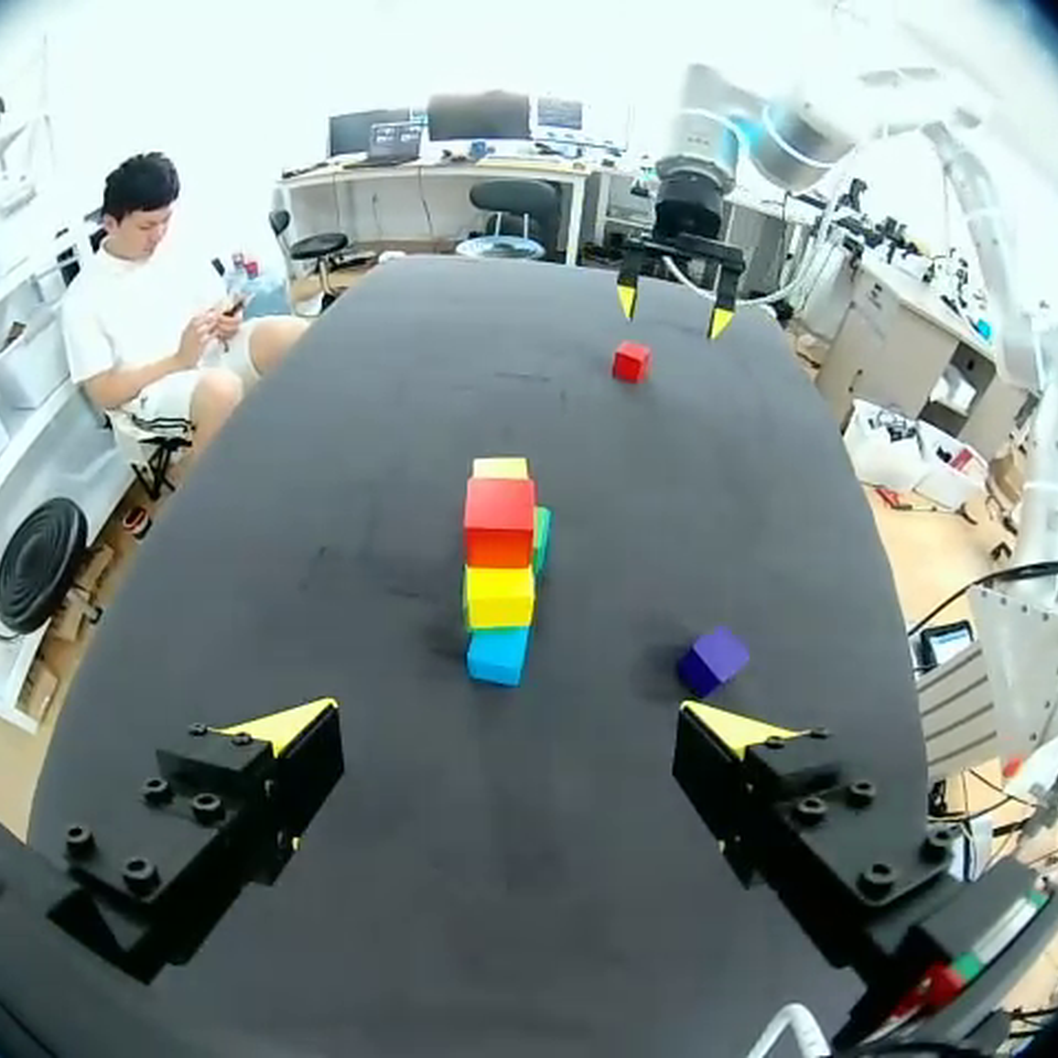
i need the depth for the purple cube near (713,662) 10.0 in
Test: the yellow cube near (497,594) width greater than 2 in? no
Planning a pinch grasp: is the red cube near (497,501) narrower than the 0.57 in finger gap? no
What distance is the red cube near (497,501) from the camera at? 8.2 in
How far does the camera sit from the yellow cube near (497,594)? 8.4 in
